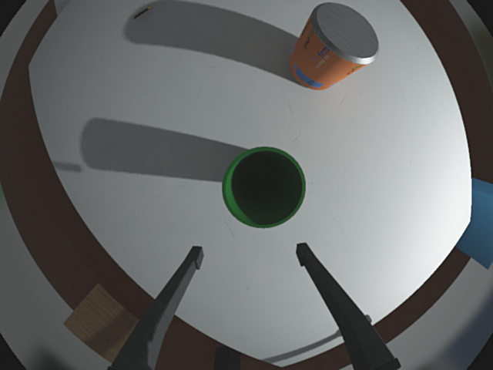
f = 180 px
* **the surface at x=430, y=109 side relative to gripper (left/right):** Right.
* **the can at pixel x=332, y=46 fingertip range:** 17.8 centimetres.
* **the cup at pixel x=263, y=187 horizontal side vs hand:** Right.
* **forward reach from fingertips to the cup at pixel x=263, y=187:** 11.0 centimetres.
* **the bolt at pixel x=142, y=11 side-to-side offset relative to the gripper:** Left 18.4 centimetres.
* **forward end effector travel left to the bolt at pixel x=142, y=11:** 14.3 centimetres.
